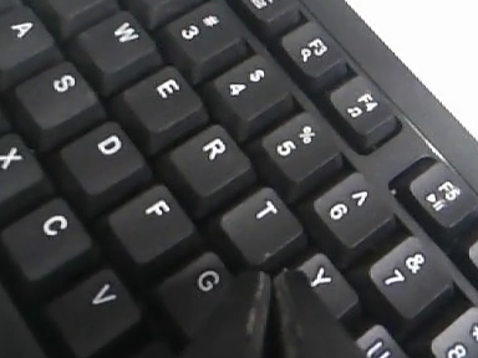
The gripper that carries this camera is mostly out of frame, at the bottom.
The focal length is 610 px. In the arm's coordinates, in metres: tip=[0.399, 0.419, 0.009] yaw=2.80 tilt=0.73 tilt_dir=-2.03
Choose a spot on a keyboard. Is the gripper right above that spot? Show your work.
Keyboard: at (130, 108)
Going straight down, the gripper lands at: (269, 350)
Error right in the picture ≈ -0.032 m
Error up in the picture ≈ 0.052 m
Picture right, in the arm's axes = (cos(yaw), sin(yaw)) = (cos(2.80), sin(2.80)) = (-0.942, 0.335)
Picture up, in the arm's axes = (-sin(yaw), cos(yaw)) = (-0.335, -0.942)
Move = error right × picture right + error up × picture up = -0.032 × (-0.942, 0.335) + 0.052 × (-0.335, -0.942) = (0.013, -0.060) m
Goal = tip + move = (0.399, 0.419) + (0.013, -0.060) = (0.412, 0.359) m
Length of the move = √(0.013² + (-0.060)²) = 0.061 m
Lined up (within 0.02 m)? 0.061 ≥ 0.02, so no
